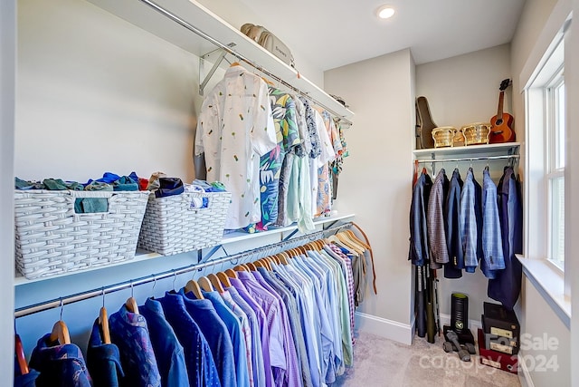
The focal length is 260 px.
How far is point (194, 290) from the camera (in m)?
1.131
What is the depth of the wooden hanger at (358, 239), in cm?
243.4
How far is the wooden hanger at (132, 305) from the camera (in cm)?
93.5
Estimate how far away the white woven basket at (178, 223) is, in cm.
97.4
